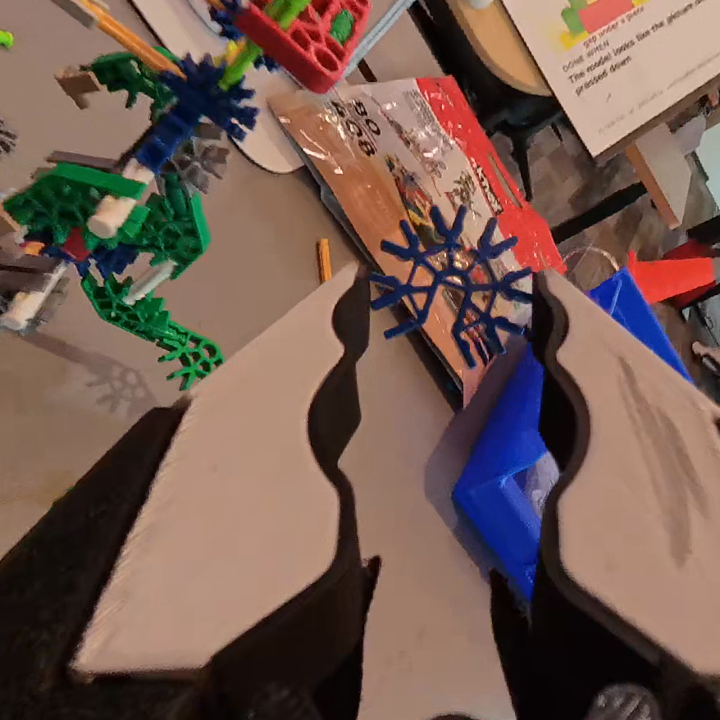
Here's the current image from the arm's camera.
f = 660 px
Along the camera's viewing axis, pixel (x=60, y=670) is 6.7 centimeters out.
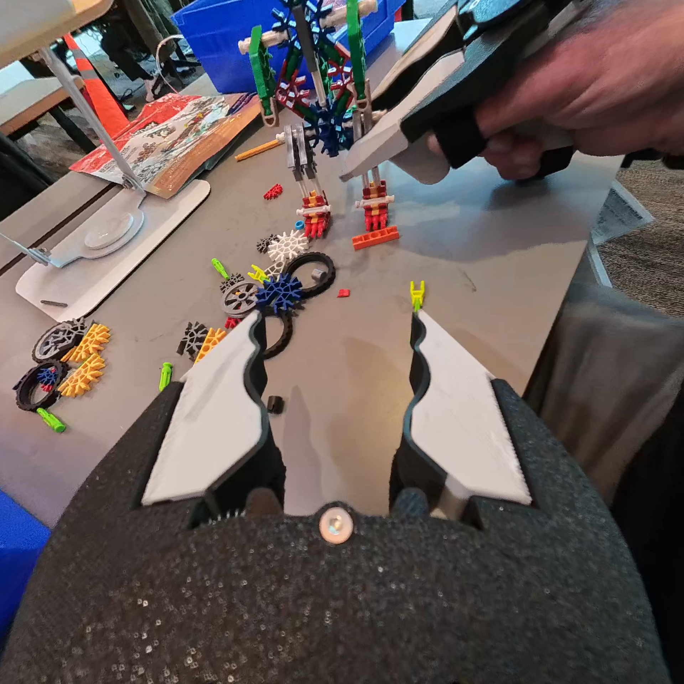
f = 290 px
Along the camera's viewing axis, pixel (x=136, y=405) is 21.5 centimeters out.
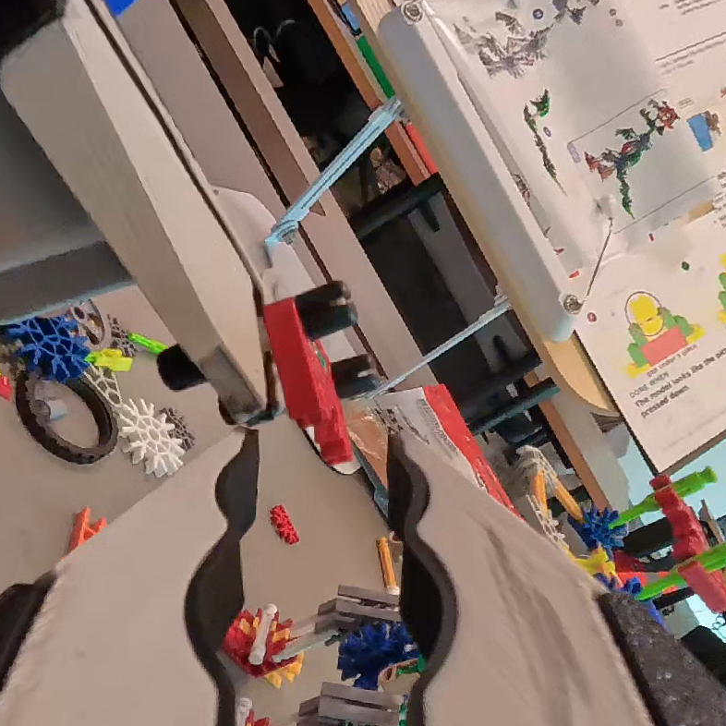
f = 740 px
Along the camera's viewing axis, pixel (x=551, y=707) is 7.3 centimeters out.
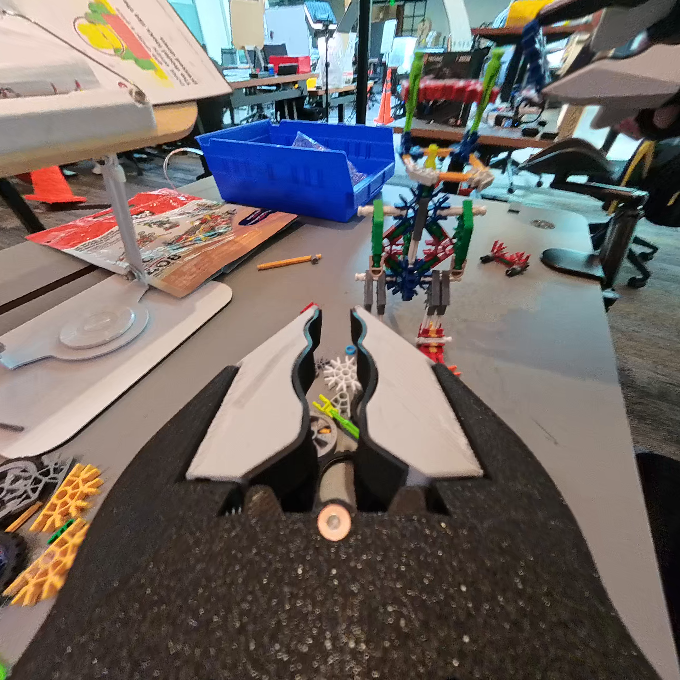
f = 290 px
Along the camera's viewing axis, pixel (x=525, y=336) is 28.2 centimeters out.
